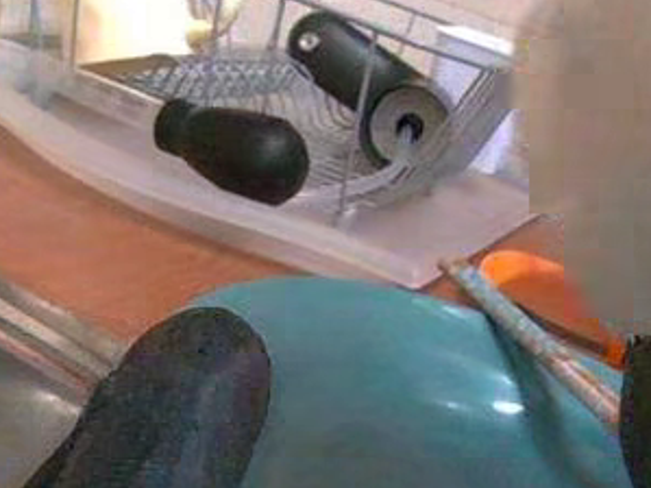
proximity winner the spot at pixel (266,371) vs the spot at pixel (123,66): The spot at pixel (266,371).
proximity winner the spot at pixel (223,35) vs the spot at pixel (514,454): The spot at pixel (514,454).
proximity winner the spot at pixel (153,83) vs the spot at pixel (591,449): The spot at pixel (591,449).
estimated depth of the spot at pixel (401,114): 59.0 cm.
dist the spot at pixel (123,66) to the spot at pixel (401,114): 18.0 cm.
